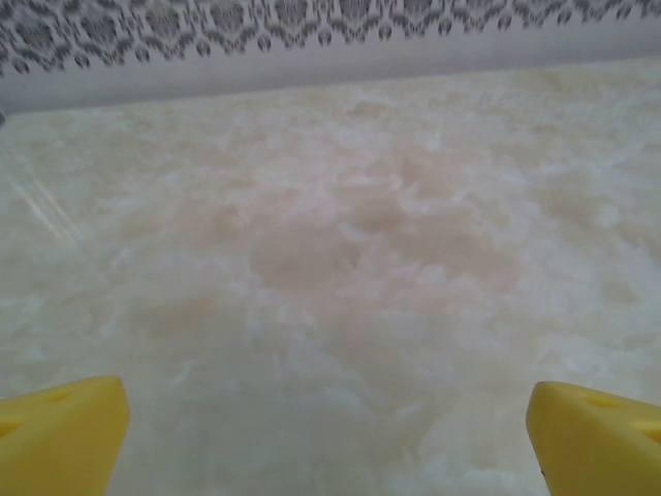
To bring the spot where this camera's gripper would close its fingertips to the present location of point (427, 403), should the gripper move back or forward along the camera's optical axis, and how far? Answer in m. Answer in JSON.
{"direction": "forward", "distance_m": 0.103}

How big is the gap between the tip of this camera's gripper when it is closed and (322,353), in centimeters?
12.6

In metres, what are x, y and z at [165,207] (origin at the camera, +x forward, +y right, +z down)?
(0.306, -0.119, -0.033)

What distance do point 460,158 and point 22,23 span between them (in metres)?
0.413

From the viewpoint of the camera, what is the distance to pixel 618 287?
23.4cm

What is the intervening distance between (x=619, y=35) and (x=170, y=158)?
465 millimetres

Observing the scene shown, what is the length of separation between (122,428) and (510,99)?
0.406 m

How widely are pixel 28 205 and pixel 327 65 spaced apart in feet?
0.989

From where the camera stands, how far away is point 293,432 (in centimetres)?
19.1

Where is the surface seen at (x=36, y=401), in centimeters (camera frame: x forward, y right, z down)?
(7.7, -5.5, 2.9)

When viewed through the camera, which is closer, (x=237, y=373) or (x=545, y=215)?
(x=237, y=373)

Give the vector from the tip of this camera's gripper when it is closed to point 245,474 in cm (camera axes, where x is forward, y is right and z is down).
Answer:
(8.6, -3.6, 6.5)

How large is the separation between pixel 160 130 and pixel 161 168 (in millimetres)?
62

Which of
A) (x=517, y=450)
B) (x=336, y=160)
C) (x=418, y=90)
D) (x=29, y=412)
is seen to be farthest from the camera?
(x=418, y=90)

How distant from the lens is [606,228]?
0.265 meters

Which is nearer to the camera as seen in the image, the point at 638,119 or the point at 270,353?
the point at 270,353

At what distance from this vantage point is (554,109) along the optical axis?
0.365 meters

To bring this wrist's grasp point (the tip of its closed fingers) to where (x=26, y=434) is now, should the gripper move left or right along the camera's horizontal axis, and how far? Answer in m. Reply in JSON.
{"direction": "left", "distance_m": 0.049}

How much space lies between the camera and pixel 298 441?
0.618 feet

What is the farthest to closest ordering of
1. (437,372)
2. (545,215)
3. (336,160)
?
(336,160)
(545,215)
(437,372)

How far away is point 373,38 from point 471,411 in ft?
1.177

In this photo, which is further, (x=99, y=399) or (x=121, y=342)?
(x=121, y=342)

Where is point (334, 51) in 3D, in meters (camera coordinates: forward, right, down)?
(0.409, 0.010, -0.203)

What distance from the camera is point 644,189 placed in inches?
11.34

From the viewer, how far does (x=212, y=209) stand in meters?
0.301

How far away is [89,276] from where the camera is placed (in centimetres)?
26.4

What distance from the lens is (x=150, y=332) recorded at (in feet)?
0.763
